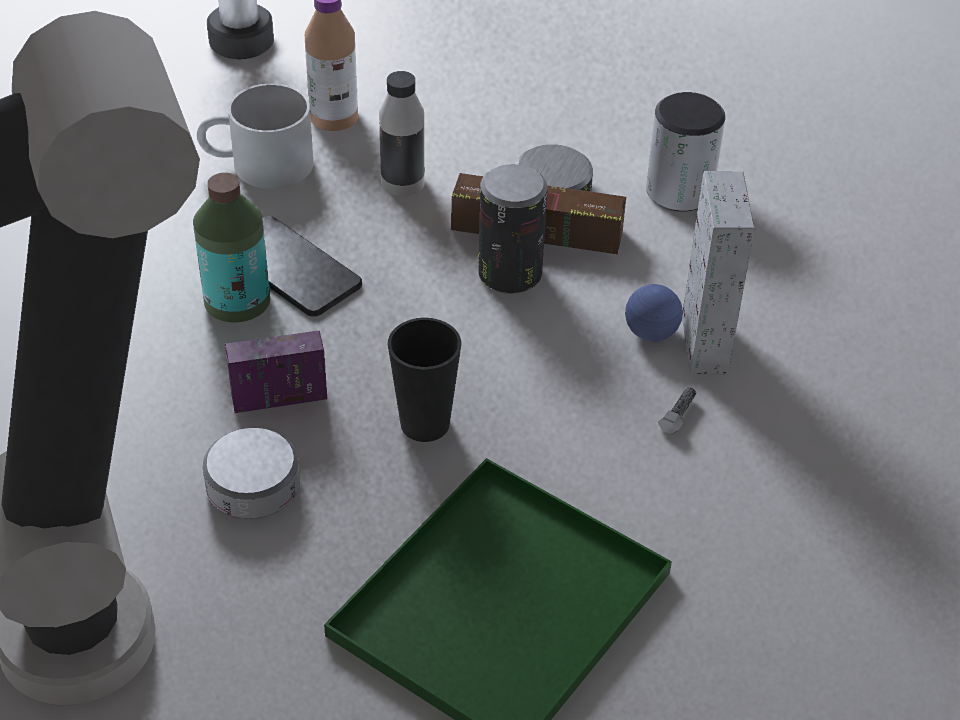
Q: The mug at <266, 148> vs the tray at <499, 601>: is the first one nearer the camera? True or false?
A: False.
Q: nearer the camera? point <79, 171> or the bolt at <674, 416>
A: Point <79, 171>.
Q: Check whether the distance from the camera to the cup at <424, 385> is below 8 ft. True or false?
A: True.
